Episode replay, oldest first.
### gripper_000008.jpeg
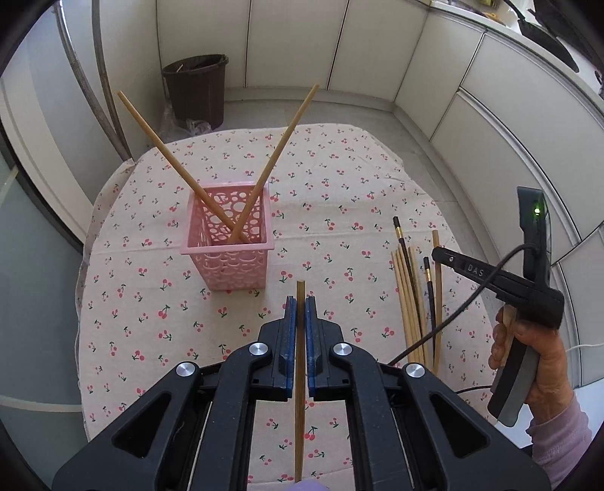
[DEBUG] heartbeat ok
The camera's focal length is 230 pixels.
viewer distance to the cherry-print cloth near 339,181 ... 0.37 m
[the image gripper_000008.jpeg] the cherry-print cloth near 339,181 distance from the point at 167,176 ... 0.29 m
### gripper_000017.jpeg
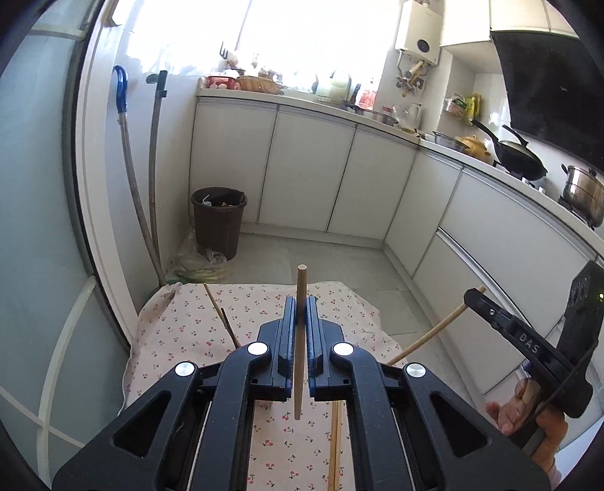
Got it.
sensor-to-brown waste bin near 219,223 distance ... 0.94 m
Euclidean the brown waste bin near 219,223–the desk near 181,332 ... 0.59 m
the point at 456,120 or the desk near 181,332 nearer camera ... the desk near 181,332
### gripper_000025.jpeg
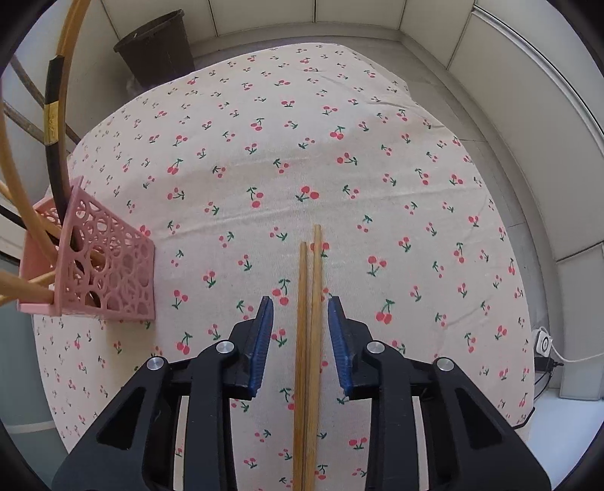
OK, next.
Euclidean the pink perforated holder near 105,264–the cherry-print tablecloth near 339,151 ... 0.20 m
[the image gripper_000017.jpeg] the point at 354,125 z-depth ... 1.05 m
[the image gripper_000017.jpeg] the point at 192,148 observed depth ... 1.00 m
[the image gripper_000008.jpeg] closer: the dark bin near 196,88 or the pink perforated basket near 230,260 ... the pink perforated basket
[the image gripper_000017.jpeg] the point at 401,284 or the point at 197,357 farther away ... the point at 401,284
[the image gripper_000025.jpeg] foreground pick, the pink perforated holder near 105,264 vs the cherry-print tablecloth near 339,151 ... the pink perforated holder
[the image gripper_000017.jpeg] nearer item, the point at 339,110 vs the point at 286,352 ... the point at 286,352
